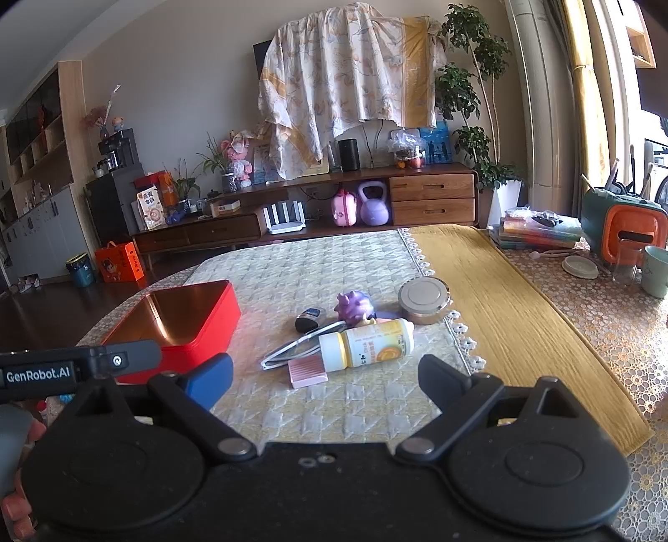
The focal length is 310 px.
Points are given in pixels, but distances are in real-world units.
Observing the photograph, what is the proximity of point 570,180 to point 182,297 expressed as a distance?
193.9cm

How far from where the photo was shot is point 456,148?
1.662 metres

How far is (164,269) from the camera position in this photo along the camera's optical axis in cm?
221.7

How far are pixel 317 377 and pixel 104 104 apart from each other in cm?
310.0

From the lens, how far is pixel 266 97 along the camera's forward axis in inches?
66.06

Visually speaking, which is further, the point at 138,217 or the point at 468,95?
the point at 138,217

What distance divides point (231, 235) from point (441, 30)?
193.9cm

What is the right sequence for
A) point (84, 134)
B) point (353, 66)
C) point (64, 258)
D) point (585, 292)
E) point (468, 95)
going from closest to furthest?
point (585, 292) → point (468, 95) → point (353, 66) → point (84, 134) → point (64, 258)

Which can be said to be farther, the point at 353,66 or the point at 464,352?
the point at 353,66

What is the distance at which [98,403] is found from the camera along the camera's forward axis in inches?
2.67

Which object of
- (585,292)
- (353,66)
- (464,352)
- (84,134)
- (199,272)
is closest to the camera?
(464,352)

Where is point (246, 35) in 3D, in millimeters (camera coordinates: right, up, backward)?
(-569, 1738, -1595)

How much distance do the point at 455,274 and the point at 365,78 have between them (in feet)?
5.391

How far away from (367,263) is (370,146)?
1.583 metres

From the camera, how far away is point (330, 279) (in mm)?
586

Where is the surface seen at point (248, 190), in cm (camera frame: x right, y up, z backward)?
(-51.7, 61.1, -191.6)

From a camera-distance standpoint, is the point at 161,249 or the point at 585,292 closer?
the point at 585,292

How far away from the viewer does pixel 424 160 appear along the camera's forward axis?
5.687 feet

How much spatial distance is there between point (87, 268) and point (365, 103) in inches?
108.78

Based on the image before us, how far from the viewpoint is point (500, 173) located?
1526 mm

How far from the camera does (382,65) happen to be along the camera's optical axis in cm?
152.1

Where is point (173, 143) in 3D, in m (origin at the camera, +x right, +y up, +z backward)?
(-1.229, 1.128, -2.076)

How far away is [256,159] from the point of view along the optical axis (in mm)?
2050
